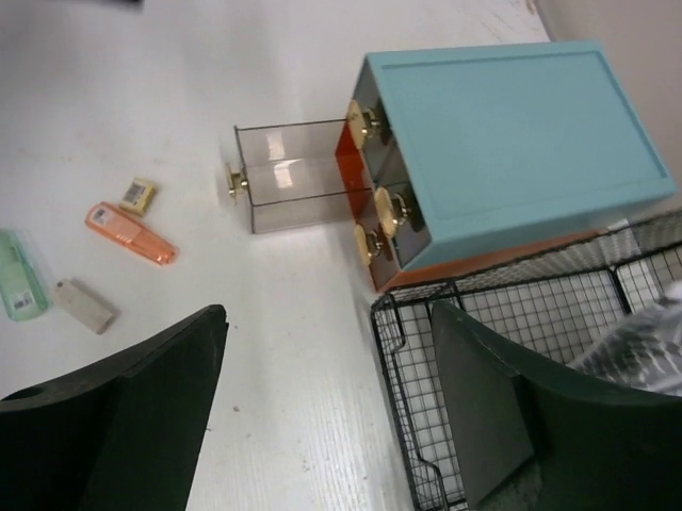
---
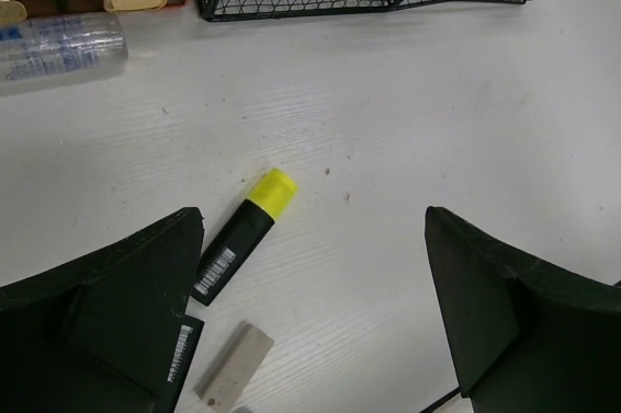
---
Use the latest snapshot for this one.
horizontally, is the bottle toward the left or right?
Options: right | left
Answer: left
